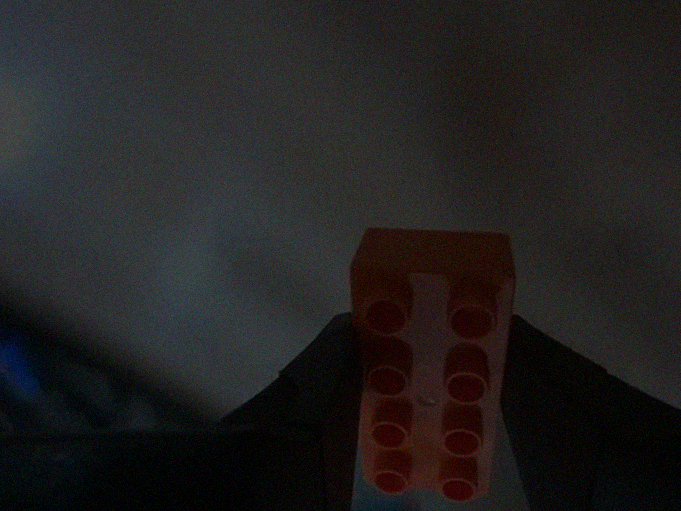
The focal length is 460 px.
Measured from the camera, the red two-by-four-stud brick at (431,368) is 3.6 inches away.
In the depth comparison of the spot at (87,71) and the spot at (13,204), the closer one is the spot at (87,71).
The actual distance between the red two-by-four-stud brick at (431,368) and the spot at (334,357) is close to 0.9 inches.
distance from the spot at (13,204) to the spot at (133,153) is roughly 3.5 inches
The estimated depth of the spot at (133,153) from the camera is 7.0 inches.
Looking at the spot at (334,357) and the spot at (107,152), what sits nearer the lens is the spot at (334,357).
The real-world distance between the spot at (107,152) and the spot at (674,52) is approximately 7.3 inches.
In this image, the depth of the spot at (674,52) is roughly 3.9 inches.
